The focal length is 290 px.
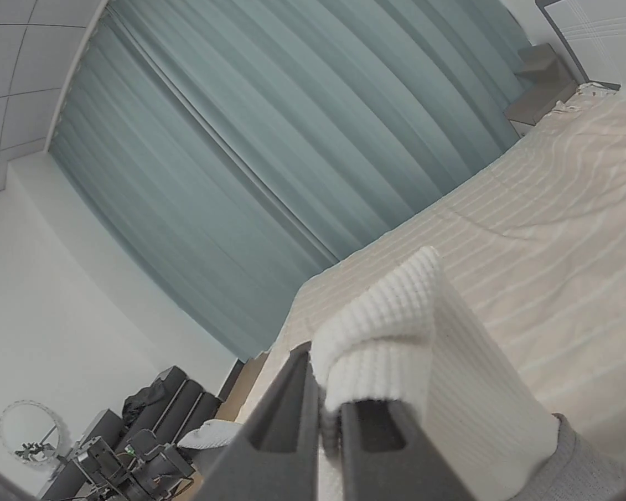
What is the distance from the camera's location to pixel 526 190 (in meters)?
0.816

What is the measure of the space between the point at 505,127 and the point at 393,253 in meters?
0.964

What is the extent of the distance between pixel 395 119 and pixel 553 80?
2.810 feet

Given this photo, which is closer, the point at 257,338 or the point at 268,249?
the point at 268,249

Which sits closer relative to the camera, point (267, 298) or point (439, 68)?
point (439, 68)

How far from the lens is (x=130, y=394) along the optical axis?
222.5cm

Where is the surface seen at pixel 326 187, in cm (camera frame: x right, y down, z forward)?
(8.3, -37.2, 168.6)

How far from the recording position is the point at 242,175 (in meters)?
1.759

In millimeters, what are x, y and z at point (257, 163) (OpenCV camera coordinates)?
(-351, -533, 1698)

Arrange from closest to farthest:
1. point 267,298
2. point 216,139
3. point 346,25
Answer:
1. point 346,25
2. point 216,139
3. point 267,298

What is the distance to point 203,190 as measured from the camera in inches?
75.03

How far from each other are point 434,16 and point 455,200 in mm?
962

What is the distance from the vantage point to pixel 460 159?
1419 millimetres

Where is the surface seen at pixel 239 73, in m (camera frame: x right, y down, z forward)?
(-0.444, -1.012, 1.433)

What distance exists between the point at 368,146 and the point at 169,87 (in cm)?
135.7

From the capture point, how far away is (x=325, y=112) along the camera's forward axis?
1.453m

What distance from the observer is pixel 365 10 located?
1121 mm

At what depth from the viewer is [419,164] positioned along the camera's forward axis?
1.486 m

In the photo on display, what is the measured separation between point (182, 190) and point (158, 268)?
0.912 m

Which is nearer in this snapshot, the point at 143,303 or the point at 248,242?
the point at 248,242

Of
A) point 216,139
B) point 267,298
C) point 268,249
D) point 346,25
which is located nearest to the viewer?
point 346,25

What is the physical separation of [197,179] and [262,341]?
1.550 m

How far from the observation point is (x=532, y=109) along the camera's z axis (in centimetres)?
105.4
